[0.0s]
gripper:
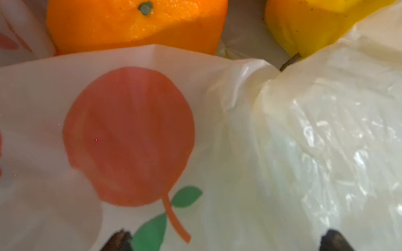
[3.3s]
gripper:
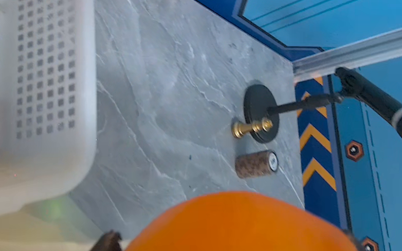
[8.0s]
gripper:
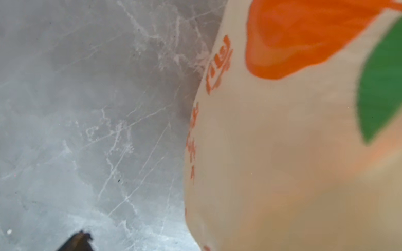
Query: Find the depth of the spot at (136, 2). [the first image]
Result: It's roughly 12.2 centimeters from the lens.
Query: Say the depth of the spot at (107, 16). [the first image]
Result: Depth: 12.1 centimeters.
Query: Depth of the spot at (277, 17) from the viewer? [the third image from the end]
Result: Roughly 16.8 centimeters.
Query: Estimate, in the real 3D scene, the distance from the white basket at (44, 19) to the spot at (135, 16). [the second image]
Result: It's about 19.0 centimeters.
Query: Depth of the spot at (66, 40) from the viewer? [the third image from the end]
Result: Its depth is about 12.8 centimeters.
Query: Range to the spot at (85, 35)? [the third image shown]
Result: Maybe 22.9 centimeters.
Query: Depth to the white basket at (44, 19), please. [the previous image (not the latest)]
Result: About 33.8 centimeters.
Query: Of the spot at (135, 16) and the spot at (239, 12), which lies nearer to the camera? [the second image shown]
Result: That's the spot at (135, 16).
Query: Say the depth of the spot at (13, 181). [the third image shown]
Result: Looks like 23.4 centimeters.
